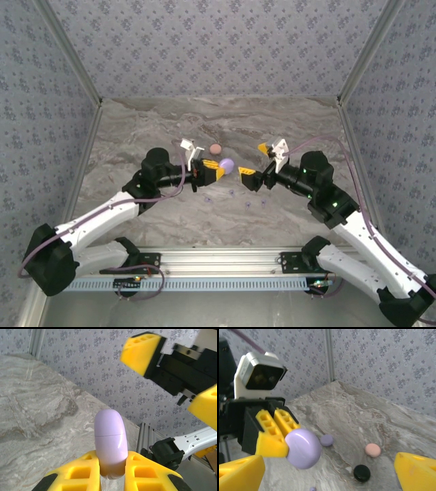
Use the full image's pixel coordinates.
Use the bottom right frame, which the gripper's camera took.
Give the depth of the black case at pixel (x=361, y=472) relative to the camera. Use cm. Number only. 37.9
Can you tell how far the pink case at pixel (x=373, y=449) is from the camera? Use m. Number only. 0.437
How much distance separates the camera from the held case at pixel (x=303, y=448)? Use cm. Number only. 14.4
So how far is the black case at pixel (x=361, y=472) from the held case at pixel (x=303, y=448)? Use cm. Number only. 30.0
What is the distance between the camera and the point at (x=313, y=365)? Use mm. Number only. 853
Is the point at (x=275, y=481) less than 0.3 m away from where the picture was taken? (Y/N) N
